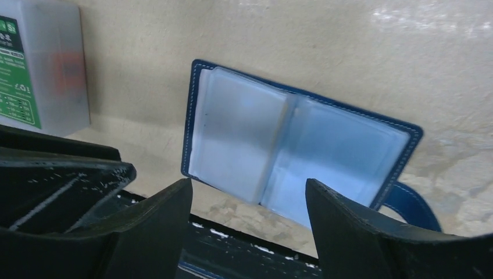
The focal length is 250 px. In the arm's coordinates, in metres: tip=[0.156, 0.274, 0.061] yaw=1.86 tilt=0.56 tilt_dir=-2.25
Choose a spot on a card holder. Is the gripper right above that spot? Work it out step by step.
Card holder: at (274, 136)
Where the gripper would land: (268, 159)
Error right in the picture ≈ 0.004 m
Error up in the picture ≈ 0.018 m
Picture right, in the arm's axes = (cos(yaw), sin(yaw)) = (cos(1.86), sin(1.86)) = (-0.285, 0.958)
Picture up, in the arm's axes = (-sin(yaw), cos(yaw)) = (-0.958, -0.285)
Move = error right · picture right + error up · picture up = 0.004 · (-0.285, 0.958) + 0.018 · (-0.958, -0.285) = (-0.018, -0.001) m
New position = tip + move = (0.156, 0.274) + (-0.018, -0.001) = (0.138, 0.273) m
Distance to move = √((-0.018)² + (-0.001)²) = 0.018 m
Lined up (within 0.02 m)? 0.018 < 0.02, so yes
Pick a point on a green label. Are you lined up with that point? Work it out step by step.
Green label: at (17, 103)
Where the gripper would land: (268, 159)
Error right in the picture ≈ -0.190 m
Error up in the picture ≈ 0.037 m
Picture right, in the arm's axes = (cos(yaw), sin(yaw)) = (cos(1.86), sin(1.86)) = (-0.285, 0.958)
Picture up, in the arm's axes = (-sin(yaw), cos(yaw)) = (-0.958, -0.285)
Move = error right · picture right + error up · picture up = -0.190 · (-0.285, 0.958) + 0.037 · (-0.958, -0.285) = (0.019, -0.193) m
New position = tip + move = (0.156, 0.274) + (0.019, -0.193) = (0.175, 0.081) m
Distance to move = √(0.019² + (-0.193)²) = 0.194 m
Lined up (within 0.02 m)? 0.194 ≥ 0.02, so no
